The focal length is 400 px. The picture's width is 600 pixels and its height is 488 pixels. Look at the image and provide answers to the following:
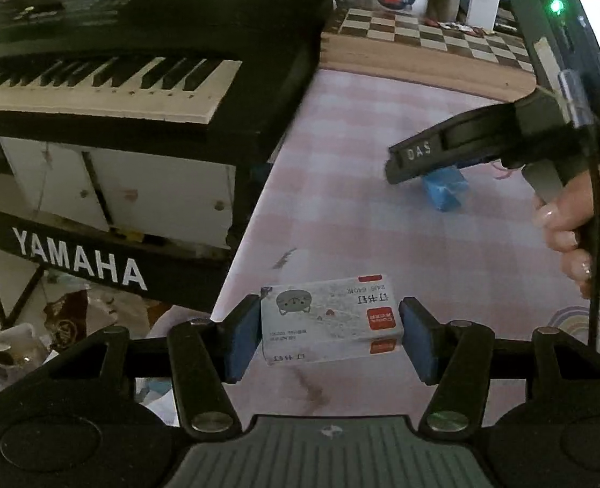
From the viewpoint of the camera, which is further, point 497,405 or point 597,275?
point 497,405

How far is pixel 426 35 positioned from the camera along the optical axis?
42.1cm

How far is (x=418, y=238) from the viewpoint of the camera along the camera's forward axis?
26.4 cm

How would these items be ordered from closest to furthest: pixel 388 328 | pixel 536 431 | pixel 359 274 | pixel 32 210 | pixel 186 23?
pixel 536 431 < pixel 388 328 < pixel 359 274 < pixel 186 23 < pixel 32 210

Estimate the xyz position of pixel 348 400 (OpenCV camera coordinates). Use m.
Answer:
(0.023, 0.079, 0.190)

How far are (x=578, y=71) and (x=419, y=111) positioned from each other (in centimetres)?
26.8

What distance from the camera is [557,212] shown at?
15.2 centimetres

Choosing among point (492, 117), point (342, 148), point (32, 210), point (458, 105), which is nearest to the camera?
point (492, 117)

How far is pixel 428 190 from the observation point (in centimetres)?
28.7

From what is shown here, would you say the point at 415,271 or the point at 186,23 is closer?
the point at 415,271

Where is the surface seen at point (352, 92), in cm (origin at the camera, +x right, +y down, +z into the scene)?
(5.4, -16.0, 40.1)

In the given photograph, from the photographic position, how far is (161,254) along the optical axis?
73.2 centimetres

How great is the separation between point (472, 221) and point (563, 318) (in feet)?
0.326

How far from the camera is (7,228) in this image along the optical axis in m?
0.782

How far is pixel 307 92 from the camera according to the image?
400 mm

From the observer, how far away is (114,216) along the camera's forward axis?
1.066 m

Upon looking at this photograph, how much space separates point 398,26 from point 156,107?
30.7 cm

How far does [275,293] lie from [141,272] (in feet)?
2.195

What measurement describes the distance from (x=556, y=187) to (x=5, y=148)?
1.317 metres

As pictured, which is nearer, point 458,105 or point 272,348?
point 272,348

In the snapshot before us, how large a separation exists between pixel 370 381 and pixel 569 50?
181mm

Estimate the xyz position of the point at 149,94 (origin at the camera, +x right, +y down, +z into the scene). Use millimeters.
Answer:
(-155, -146, 365)

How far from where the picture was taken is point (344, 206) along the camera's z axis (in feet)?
0.930
